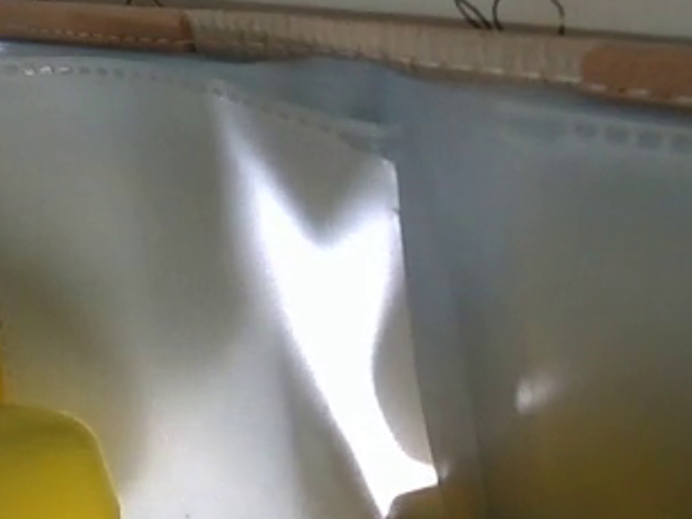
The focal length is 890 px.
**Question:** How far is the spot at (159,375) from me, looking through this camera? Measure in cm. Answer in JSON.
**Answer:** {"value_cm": 10.7}

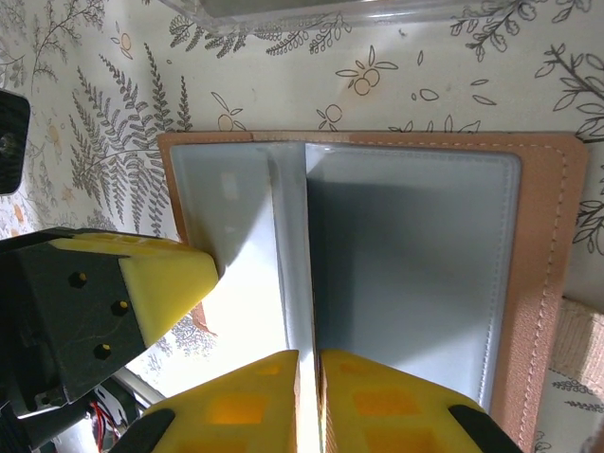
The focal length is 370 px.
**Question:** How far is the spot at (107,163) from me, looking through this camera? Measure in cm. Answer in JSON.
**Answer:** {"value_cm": 22.3}

